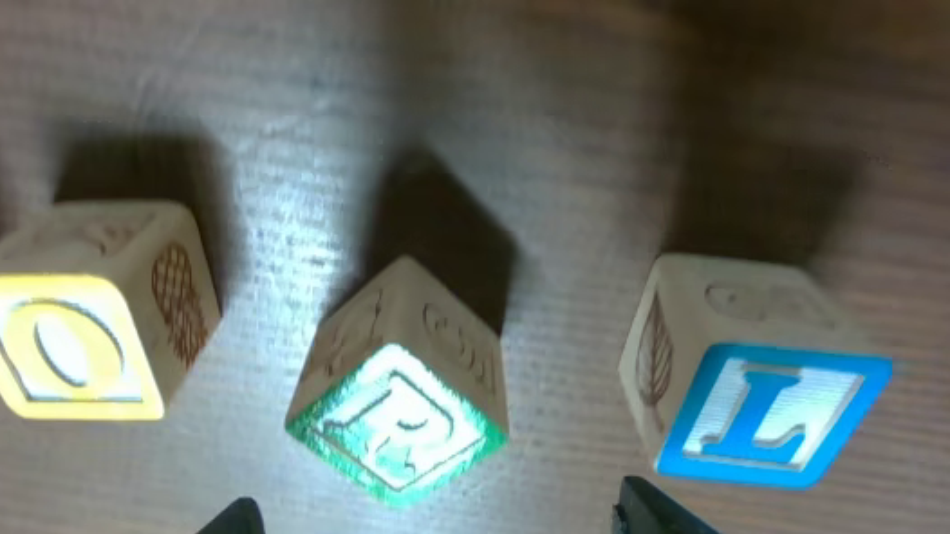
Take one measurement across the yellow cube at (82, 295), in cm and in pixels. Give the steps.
Actual span ≈ 4.1 cm
Edge pixels: (80, 202), (86, 419)
Span in the image = sqrt((86 - 80)^2 + (419 - 202)^2) = 217 px
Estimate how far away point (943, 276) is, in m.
0.114
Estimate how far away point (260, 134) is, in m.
0.106
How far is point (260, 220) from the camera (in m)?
0.116
